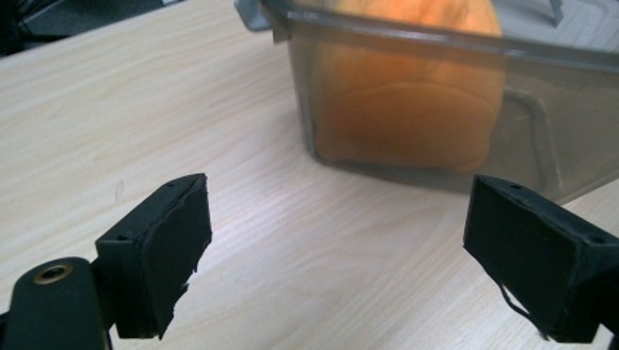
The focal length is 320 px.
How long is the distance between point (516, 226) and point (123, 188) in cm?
24.9

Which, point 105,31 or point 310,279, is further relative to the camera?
point 105,31

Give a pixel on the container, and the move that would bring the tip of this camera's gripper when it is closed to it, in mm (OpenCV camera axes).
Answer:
[451,110], offset (69, -43, 61)

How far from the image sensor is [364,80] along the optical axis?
0.172 meters

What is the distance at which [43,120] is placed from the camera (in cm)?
27.5

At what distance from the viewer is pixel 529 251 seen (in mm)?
70

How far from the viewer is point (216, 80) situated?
301mm

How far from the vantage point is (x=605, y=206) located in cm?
22.9

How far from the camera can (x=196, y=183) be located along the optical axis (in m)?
0.084

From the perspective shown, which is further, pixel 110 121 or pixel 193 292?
pixel 110 121

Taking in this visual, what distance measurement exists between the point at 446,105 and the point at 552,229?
12.2 cm

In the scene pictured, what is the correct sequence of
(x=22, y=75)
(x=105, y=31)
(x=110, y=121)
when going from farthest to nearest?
(x=105, y=31) > (x=22, y=75) > (x=110, y=121)

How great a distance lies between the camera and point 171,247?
70 millimetres

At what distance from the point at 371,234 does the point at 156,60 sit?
0.271m

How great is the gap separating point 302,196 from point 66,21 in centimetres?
180.5

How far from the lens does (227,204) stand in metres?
0.229

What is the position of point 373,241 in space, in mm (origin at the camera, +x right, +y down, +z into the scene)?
(43, 45, 214)

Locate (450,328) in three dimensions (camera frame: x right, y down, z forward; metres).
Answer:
(0.083, 0.091, 0.186)
